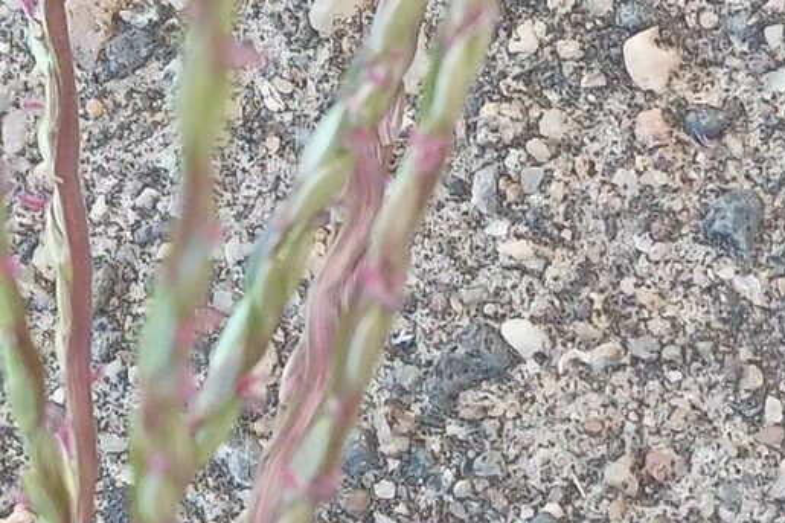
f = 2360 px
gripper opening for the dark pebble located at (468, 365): 0.6cm.
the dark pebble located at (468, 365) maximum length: 1.1cm.
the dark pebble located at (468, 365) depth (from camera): 26.7cm.
